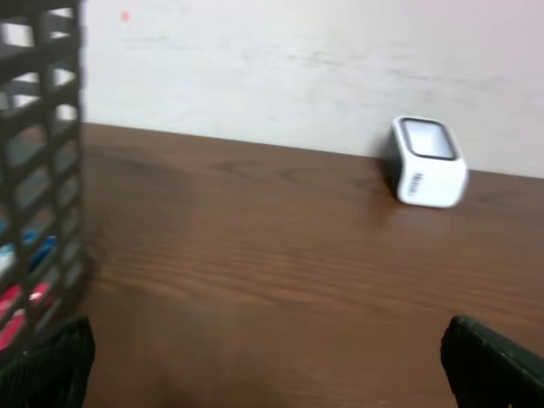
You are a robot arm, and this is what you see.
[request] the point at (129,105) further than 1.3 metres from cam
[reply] no
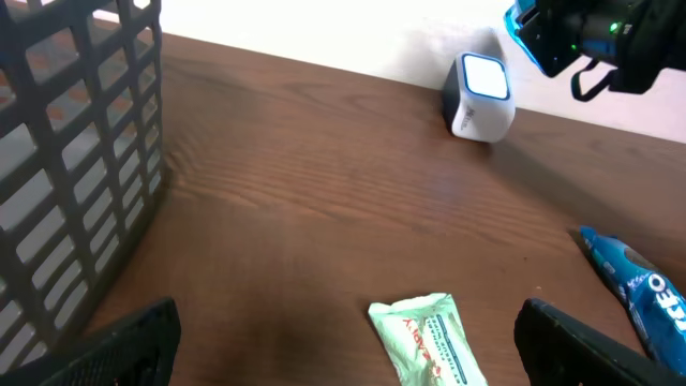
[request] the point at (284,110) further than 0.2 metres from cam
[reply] yes
